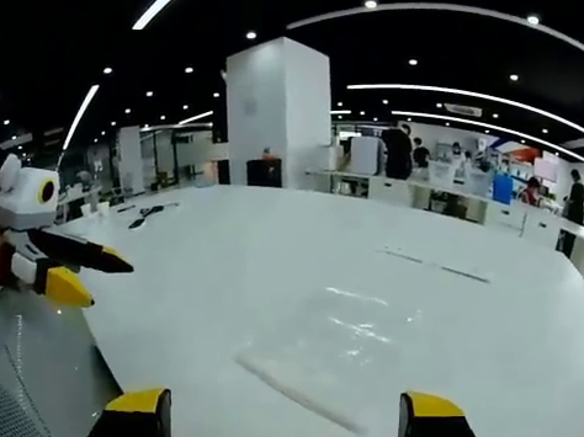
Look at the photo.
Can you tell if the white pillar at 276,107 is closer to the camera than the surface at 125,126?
yes
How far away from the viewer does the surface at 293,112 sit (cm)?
It's roughly 288.9 centimeters from the lens.
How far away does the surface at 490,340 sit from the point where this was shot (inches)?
Somewhere near 10.5 inches.
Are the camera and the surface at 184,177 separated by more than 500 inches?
no
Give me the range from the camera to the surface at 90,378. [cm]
Its depth is about 19.5 centimeters.
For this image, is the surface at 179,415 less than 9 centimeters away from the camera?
no
